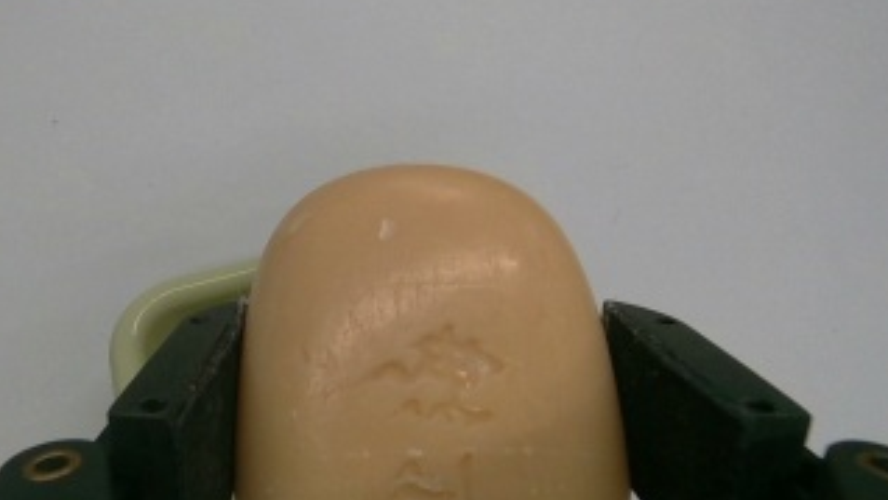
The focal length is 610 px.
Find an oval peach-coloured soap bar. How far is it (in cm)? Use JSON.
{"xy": [431, 467], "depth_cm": 7.4}
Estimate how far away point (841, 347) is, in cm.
20.2
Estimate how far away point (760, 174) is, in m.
0.238
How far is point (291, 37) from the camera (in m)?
0.260
